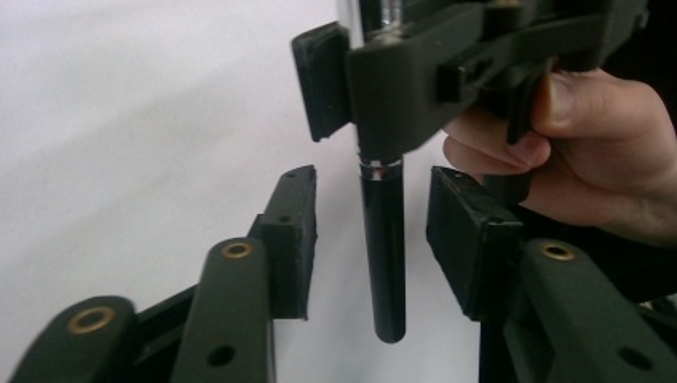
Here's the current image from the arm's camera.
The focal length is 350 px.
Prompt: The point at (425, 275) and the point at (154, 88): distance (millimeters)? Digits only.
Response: 200

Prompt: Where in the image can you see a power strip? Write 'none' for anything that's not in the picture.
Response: none

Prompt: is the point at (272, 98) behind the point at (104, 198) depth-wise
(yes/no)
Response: Yes

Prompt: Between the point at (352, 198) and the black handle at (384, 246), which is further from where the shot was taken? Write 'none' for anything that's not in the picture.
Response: point at (352, 198)

